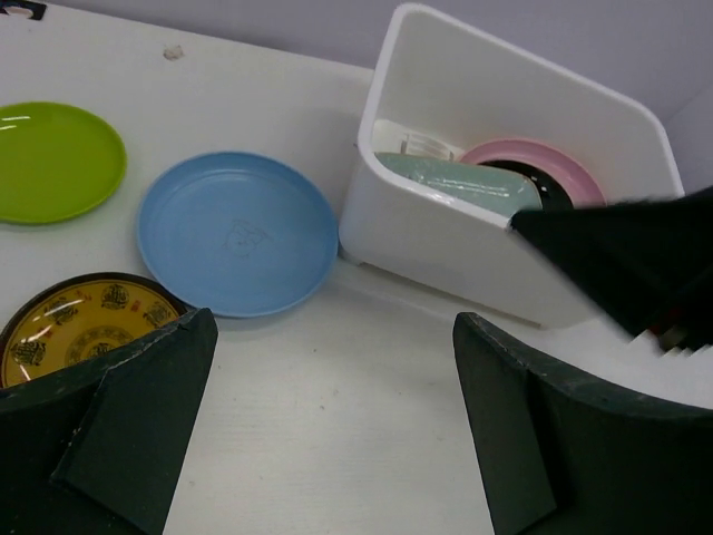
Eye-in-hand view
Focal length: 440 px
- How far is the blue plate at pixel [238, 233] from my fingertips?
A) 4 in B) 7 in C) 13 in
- C)
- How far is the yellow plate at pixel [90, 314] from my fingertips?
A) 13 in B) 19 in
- A)
